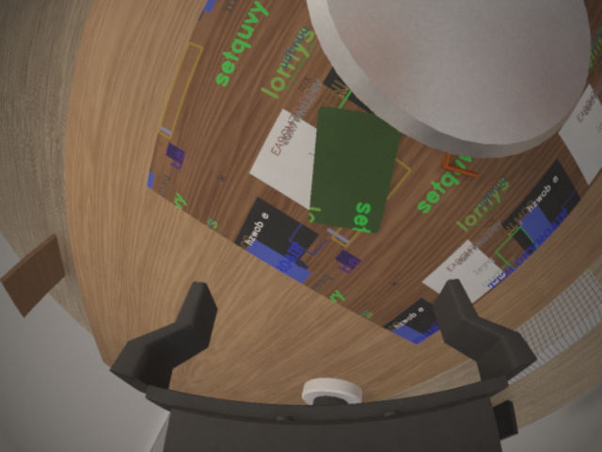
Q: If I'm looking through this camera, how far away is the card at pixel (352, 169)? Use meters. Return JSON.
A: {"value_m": 0.172}
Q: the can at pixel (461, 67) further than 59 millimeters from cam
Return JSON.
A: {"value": false}
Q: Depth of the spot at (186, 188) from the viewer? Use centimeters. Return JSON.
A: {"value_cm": 21.1}
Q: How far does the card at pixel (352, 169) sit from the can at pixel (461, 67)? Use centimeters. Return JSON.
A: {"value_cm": 13.8}
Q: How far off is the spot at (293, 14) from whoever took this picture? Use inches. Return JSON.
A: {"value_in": 5.0}
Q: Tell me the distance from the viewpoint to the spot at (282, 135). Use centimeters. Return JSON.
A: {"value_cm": 17.1}
